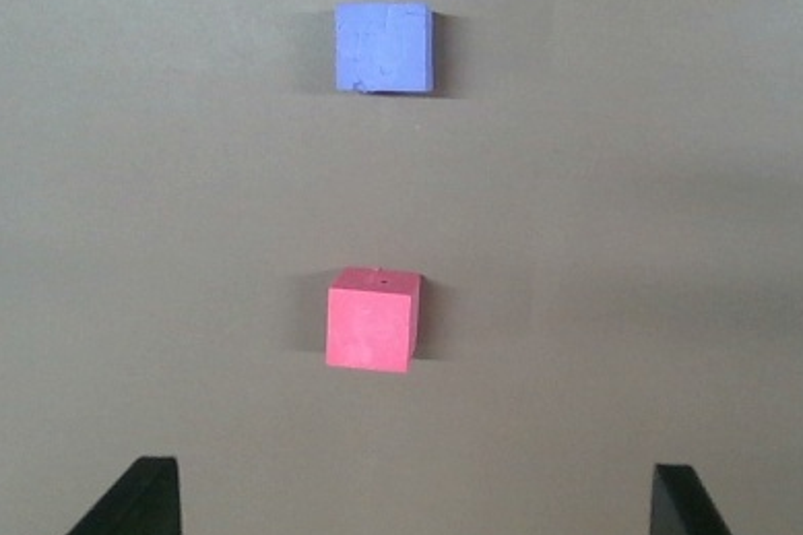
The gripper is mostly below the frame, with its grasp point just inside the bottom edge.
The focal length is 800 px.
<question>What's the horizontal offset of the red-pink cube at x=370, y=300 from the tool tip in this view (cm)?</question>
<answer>Looks like 5.9 cm to the left.</answer>
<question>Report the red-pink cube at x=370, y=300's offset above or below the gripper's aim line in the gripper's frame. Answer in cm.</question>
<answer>It's 4.1 cm down in the gripper's frame.</answer>
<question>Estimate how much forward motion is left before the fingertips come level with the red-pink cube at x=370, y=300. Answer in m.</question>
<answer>Around 0.408 m forward.</answer>
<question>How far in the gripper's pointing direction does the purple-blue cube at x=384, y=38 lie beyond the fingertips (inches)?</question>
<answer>Around 15.4 in to go.</answer>
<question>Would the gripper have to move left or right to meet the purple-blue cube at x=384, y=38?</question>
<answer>From what I can see, left.</answer>
